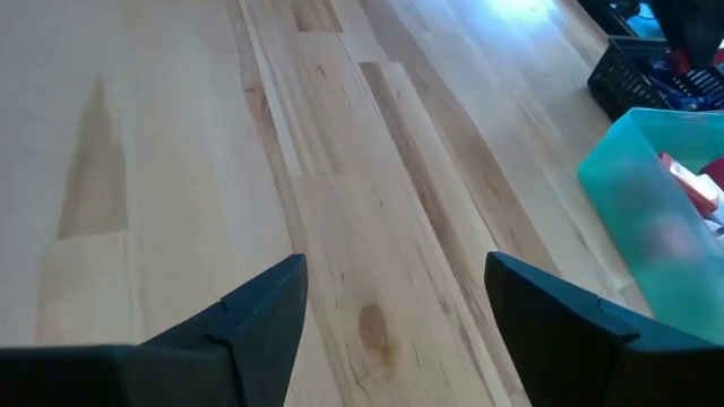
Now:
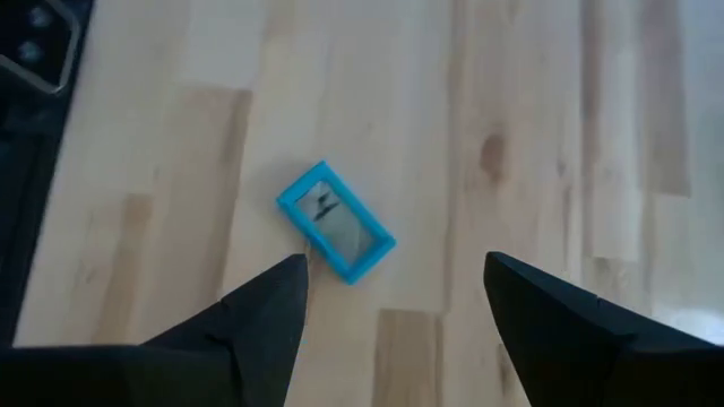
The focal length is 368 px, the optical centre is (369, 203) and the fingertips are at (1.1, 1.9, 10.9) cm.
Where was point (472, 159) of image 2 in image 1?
[353, 342]
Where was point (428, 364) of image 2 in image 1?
out of view
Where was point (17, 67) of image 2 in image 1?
out of view
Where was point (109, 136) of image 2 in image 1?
out of view
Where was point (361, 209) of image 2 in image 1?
out of view
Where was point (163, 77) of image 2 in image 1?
out of view
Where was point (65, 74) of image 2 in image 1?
out of view
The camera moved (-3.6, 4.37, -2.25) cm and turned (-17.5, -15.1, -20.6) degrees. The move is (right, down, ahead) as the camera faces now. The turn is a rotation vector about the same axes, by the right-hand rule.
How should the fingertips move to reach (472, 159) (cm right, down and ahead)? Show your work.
Same point in image 1: (353, 342)
Lens distortion: small
Corrected for the turn = (353, 342) rotated by (17.5, 15.1, 20.6) degrees = (422, 229)
Shift in y = 229 - 159 = 70 px
Pixels from centre = 229 - 203 = 26 px
Depth = (focal length * move down - pixels from centre * move ahead) / shift = (368 * 4.37 - 26 * (-2.25)) / 70 = (1608.16 - (-58.5)) / 70 = 1666.66 / 70 = 23.8 cm
Right of the camera = (x - centre x) * depth / focal length = (472 - 369) * 23.8 / 368 = 6.7 cm
Down from the camera = (y - centre y) * depth / focal length = (159 - 203) * 23.8 / 368 = -2.8 cm
Offset = (right, down, depth) - fingertips = (6.7, -2.8, 23.8) - (1.1, 1.9, 10.9) = (5.6, -4.7, 12.9) cm
If I closed now, would that point be between the fingertips? no
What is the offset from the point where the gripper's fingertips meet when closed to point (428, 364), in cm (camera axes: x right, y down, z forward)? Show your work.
Same point in image 1: out of view, so can't triangulate
Depth by eye ~ 21.3 cm
Right of the camera = (x - centre x) * depth / focal length = (428 - 369) * 21.3 / 368 = 3.4 cm
Down from the camera = (y - centre y) * depth / focal length = (364 - 203) * 21.3 / 368 = 9.3 cm
Offset = (right, down, depth) - fingertips = (3.4, 9.3, 21.3) - (1.1, 1.9, 10.9) = (2.3, 7.4, 10.4) cm
If I closed now, would that point be between the fingertips? no
